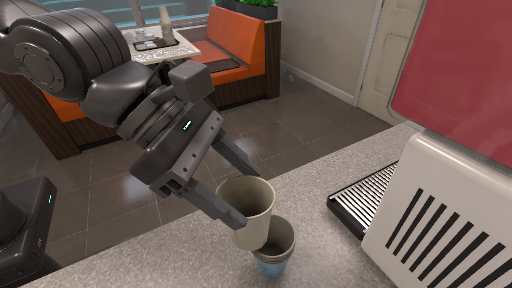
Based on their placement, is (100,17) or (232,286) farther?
(232,286)

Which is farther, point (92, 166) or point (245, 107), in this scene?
point (245, 107)

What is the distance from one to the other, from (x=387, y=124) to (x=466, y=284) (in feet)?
7.918

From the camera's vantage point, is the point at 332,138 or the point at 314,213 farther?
the point at 332,138

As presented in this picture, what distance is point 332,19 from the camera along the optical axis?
2611 millimetres

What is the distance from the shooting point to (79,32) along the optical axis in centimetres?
19.1

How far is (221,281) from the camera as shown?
0.426 metres

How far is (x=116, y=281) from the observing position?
0.434m

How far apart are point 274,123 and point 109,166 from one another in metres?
1.619

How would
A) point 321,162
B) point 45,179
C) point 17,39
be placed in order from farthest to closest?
1. point 45,179
2. point 321,162
3. point 17,39

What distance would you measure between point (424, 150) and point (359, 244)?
0.277 meters

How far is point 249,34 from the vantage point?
8.203ft

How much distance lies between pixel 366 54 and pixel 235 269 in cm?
251.6

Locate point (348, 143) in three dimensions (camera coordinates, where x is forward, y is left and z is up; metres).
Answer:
(2.174, -0.868, 0.005)

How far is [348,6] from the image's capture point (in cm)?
237.9

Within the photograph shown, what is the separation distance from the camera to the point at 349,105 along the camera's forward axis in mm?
2735

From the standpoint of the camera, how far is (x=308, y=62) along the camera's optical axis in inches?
126.27

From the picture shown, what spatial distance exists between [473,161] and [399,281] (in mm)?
249

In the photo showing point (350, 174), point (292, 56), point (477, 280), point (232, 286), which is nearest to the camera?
point (477, 280)

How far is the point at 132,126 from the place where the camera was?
21.5 centimetres

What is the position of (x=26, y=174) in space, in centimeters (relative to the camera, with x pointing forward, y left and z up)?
(201.8, 199.9, -26.6)

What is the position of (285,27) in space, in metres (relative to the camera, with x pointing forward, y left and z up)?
(3.415, -0.435, 1.717)

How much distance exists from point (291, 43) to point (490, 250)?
3.552m
